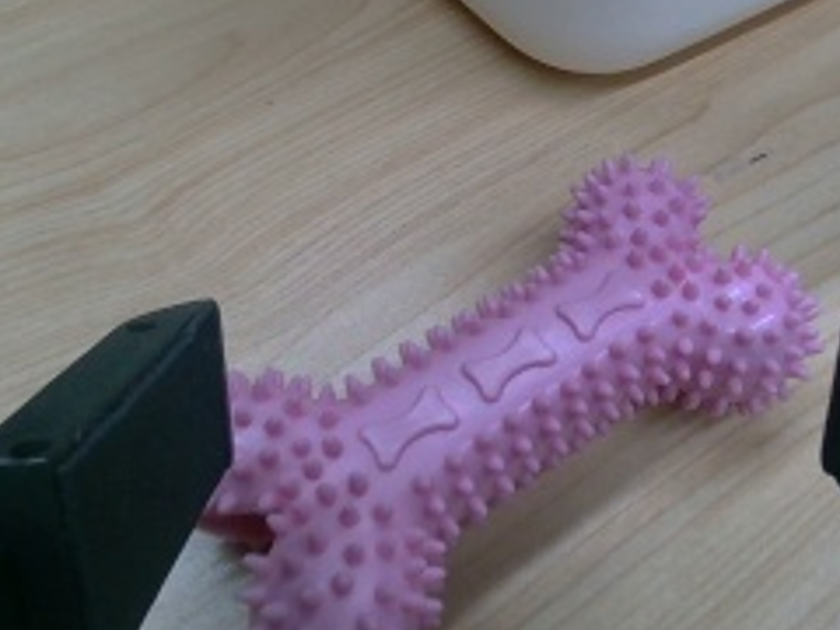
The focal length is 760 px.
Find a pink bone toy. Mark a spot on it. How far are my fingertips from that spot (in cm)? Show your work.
Where the fingertips would meet: at (520, 352), depth ≈ 11.4 cm
Pink bone toy: at (642, 323), depth ≈ 13.6 cm
Forward = object depth - fingertip depth = 13.6 - 11.4 = 2.2 cm
Right of the fingertips ≈ 2.4 cm
Down from the fingertips ≈ -0.4 cm
Distance = √(forward² + right² + down²) = √(2.2² + 2.4² + (-0.4)²) = 3.3 cm
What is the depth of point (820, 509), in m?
0.148
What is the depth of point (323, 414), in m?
0.125
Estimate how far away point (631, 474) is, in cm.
15.2
